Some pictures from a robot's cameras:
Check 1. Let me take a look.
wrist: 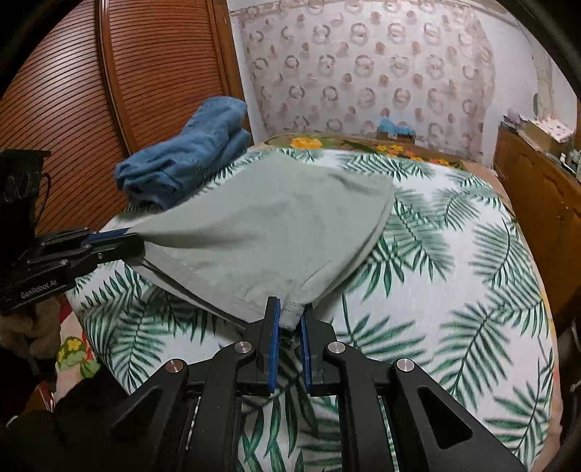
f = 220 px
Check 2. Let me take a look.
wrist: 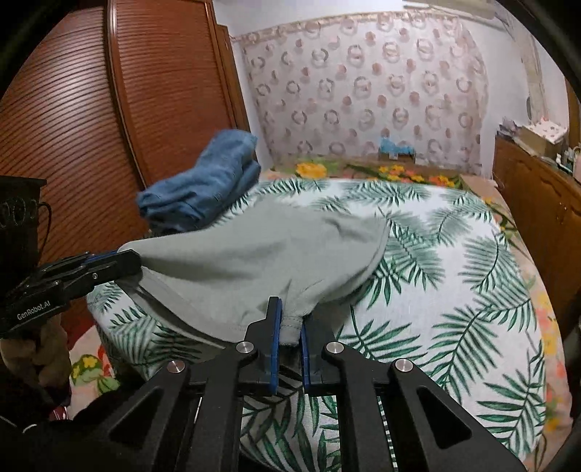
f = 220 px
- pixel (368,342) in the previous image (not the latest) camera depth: 149 mm
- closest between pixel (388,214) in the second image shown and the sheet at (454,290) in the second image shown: the sheet at (454,290) in the second image shown
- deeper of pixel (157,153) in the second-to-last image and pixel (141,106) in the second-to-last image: pixel (141,106) in the second-to-last image
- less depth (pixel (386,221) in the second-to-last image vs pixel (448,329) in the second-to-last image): pixel (448,329) in the second-to-last image
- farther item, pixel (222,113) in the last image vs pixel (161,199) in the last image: pixel (222,113) in the last image
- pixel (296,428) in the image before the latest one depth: 112 mm
